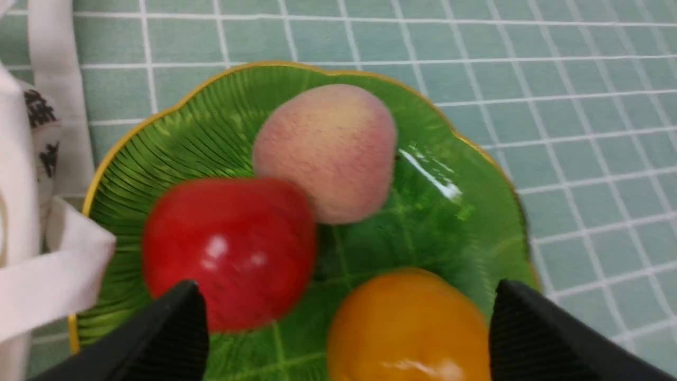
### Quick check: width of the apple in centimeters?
7.3 centimetres.

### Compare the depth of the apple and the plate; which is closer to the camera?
The apple.

